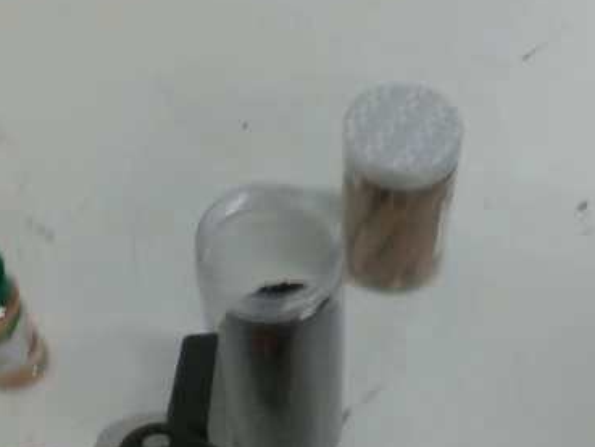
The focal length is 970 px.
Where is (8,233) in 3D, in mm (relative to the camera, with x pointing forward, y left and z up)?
(625, 186, -6)

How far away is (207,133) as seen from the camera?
2.215 feet

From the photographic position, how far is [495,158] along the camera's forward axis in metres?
0.655

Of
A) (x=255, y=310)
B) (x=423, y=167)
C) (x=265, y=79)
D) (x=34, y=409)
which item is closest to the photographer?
(x=255, y=310)

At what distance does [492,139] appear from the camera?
666 mm

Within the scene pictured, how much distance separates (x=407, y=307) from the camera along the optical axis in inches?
23.05

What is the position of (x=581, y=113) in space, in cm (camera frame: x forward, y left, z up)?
(67.8, -19.5, 7.5)

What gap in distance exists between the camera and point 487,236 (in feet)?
2.023

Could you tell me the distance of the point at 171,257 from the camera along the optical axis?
61.2 cm

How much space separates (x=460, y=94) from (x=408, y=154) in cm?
20.3

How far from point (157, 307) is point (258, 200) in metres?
0.198

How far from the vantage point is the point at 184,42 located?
2.401 feet

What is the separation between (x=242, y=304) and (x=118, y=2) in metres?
0.436

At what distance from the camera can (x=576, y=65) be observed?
0.708 metres

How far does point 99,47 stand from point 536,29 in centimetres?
32.5

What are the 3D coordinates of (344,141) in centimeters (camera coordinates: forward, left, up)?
(51.6, -2.5, 4.4)

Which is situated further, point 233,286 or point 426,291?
point 426,291

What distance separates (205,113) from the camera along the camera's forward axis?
2.253ft

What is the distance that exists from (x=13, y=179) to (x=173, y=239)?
0.122 m

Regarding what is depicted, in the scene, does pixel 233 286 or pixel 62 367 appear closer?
pixel 233 286

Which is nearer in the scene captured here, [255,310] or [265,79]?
[255,310]

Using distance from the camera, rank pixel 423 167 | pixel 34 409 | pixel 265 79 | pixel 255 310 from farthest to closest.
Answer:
1. pixel 265 79
2. pixel 34 409
3. pixel 423 167
4. pixel 255 310

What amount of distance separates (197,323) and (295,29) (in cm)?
26.6
